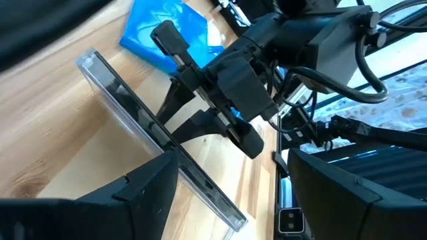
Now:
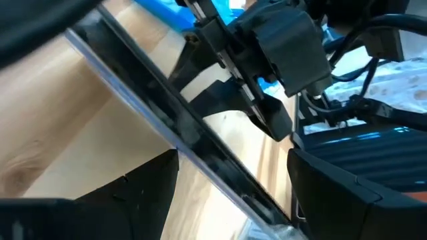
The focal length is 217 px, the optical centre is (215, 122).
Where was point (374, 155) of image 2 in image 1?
[370, 173]
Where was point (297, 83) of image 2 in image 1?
[249, 112]
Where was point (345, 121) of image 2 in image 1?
[331, 140]
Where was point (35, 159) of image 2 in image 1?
[40, 175]
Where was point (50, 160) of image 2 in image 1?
[51, 176]
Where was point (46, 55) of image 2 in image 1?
[52, 95]
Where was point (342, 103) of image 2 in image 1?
[325, 123]
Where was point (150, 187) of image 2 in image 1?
on the gripper
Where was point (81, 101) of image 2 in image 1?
[78, 130]
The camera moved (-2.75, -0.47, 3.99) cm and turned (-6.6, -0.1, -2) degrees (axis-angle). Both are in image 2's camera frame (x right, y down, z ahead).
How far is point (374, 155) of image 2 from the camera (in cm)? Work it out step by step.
In image 1: (370, 173)
Lens distortion: small
Corrected for the turn = (370, 173) rotated by (6.6, 0.1, 2) degrees = (366, 152)
Disparity in x = 366 - 374 = -8 px, too small to triangulate
Estimated depth ≈ 144.3 cm
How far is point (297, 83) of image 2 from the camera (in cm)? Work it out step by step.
In image 1: (249, 112)
Lens distortion: small
Corrected for the turn = (249, 112) rotated by (6.6, 0.1, 2) degrees = (251, 88)
Disparity in x = 251 - 297 = -46 px
Pixels from centre = 251 - 215 = 36 px
Depth = (focal length * move right - pixels from centre * move ahead) / disparity = (217 * (-2.75) - 36 * 3.99) / (-46) = (-596.75 - 143.64) / (-46) = -740.39 / (-46) = 16.1 cm
